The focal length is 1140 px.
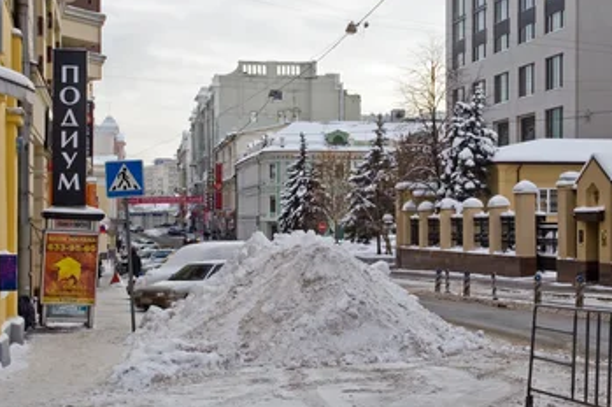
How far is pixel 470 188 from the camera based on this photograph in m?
57.0

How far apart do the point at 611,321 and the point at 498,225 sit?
36.7m

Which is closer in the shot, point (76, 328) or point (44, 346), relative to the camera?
point (44, 346)

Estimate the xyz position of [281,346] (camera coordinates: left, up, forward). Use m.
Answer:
(0.32, -1.91, 15.40)

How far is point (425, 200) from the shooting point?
5820 cm

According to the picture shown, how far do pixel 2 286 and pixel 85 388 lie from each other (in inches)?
112

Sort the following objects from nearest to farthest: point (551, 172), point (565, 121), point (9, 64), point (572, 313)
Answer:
point (572, 313)
point (9, 64)
point (551, 172)
point (565, 121)

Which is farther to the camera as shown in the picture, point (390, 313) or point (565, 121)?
point (565, 121)

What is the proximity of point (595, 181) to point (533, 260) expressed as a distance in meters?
6.31

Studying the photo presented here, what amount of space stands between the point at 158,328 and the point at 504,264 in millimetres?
28977

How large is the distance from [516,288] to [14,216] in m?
23.5

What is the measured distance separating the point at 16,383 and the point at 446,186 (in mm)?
45334

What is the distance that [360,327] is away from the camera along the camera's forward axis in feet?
51.9

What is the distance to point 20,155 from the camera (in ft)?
64.1

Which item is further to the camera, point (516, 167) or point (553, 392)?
point (516, 167)

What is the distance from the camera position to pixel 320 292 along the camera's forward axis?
1634cm

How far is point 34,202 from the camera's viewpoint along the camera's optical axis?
83.7 feet

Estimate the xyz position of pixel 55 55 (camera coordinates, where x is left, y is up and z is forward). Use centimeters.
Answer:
(540, 321, 2478)

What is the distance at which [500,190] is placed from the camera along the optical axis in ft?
189

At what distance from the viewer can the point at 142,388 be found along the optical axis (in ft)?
43.5

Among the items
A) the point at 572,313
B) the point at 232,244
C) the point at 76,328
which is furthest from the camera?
the point at 232,244

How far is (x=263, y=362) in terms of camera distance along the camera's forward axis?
15.1m

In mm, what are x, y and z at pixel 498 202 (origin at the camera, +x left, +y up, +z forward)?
(-7891, 27, 46148)
